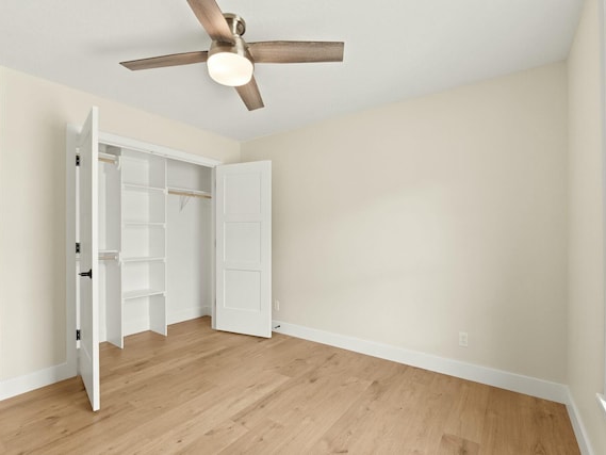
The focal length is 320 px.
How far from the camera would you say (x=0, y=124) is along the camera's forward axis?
229 centimetres

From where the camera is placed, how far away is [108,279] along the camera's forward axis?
3545mm

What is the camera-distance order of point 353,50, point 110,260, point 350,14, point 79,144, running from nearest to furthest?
1. point 350,14
2. point 353,50
3. point 79,144
4. point 110,260

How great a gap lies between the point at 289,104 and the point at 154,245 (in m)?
2.46

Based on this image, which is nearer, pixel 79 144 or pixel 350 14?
pixel 350 14

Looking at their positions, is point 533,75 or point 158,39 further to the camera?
point 533,75

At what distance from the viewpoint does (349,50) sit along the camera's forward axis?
221cm

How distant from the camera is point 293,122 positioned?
3.62 meters

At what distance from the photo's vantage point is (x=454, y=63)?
7.95 feet

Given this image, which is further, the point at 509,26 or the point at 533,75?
the point at 533,75

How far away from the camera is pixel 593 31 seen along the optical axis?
1.65 m

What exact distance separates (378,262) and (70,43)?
304 centimetres

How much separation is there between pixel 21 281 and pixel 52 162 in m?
1.00

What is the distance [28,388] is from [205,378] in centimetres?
135

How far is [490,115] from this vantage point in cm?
268

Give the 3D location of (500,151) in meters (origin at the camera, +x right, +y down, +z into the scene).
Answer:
(1.59, -0.61, 2.63)

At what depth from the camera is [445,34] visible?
2.06 m

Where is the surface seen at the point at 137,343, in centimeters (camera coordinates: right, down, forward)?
(-187, 131, 349)

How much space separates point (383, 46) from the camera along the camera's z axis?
2165 mm

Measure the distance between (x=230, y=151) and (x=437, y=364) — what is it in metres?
3.42

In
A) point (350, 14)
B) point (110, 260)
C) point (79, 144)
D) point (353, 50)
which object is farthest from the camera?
point (110, 260)

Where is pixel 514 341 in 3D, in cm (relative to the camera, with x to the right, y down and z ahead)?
(166, 89, 256)

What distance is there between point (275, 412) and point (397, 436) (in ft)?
2.65
